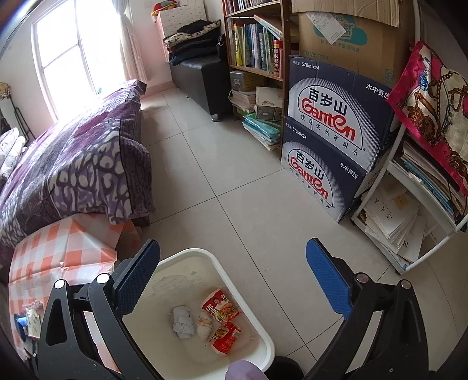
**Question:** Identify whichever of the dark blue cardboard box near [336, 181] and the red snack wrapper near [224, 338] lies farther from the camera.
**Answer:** The dark blue cardboard box is the farther one.

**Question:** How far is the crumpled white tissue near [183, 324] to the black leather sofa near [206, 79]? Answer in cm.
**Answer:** My estimate is 107.8 cm.

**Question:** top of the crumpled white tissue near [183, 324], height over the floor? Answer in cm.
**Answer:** Its top is 5.3 cm up.

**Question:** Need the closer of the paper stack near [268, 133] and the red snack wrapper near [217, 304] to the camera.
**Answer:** The red snack wrapper is closer to the camera.

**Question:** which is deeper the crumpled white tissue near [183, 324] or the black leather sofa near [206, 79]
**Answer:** The more distant is the black leather sofa.

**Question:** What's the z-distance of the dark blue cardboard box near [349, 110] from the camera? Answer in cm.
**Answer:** 35.5 cm, roughly.

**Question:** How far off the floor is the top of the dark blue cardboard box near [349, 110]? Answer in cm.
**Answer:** It reaches 45.8 cm.

